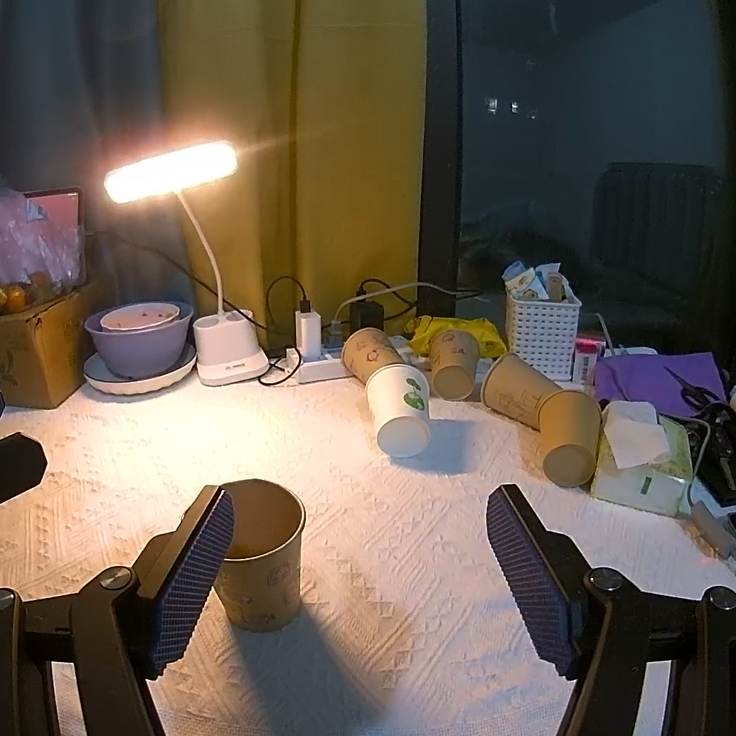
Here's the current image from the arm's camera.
The white paper cup at pixel (x=400, y=387): how long?

9.8cm

Quick one: depth of the tissue box at pixel (x=652, y=487)?

31.1cm

Wider than 4cm? I mean the white paper cup at pixel (x=400, y=387). Write 1 for yes and 0 for no.

1

Tell which is farther away: the white paper cup at pixel (x=400, y=387) or the white basket at pixel (x=542, y=330).

the white basket

